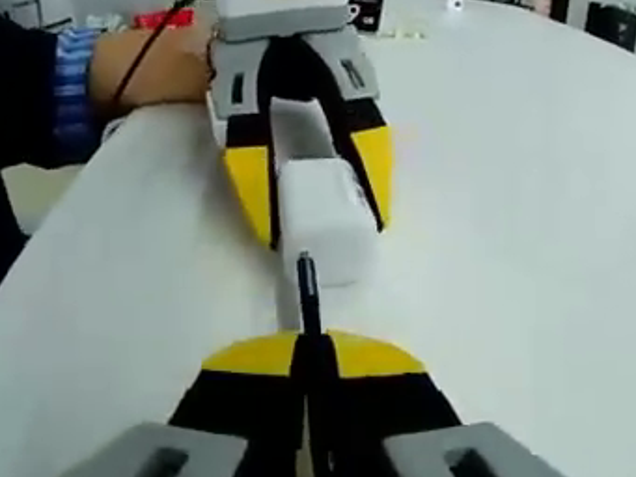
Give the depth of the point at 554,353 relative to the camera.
I'd estimate 13.9 centimetres.
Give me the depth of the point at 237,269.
Depth: 17.5 centimetres.
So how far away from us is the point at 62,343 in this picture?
Approximately 13.1 centimetres.
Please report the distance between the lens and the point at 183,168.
Depth: 23.7 centimetres.
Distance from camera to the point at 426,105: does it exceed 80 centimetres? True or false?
False.
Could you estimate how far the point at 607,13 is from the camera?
The point at 607,13 sits about 181.8 centimetres away.
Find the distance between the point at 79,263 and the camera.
Maybe 16.6 centimetres.
